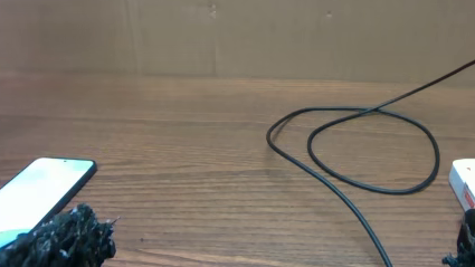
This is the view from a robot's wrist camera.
the phone distance (gripper tips): 37.4 cm
